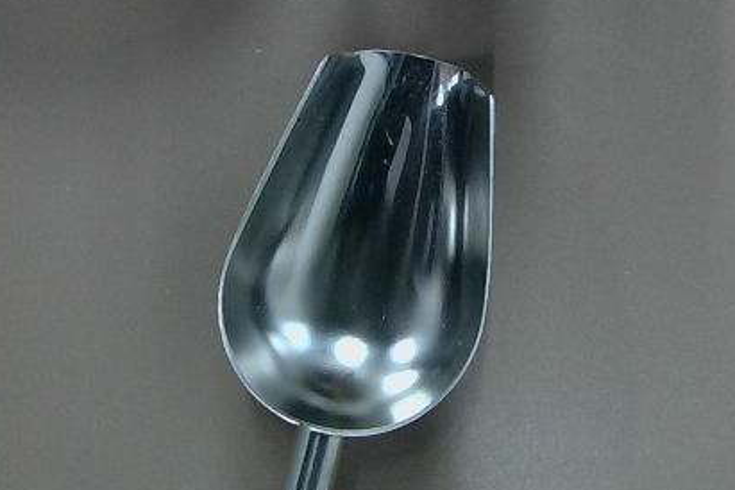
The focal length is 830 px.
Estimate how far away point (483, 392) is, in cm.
33.1
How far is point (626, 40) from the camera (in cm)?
33.0
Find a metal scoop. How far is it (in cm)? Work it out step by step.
Pixel: (356, 270)
Endpoints: (220, 310), (480, 332)
Apparent span = √((480 - 220)² + (332 - 310)²) = 261 px
Real span ≈ 9.4 cm
Depth = focal length × real span / apparent span = 830 × 9.4 / 261 = 29.9 cm
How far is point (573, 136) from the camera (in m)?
0.330
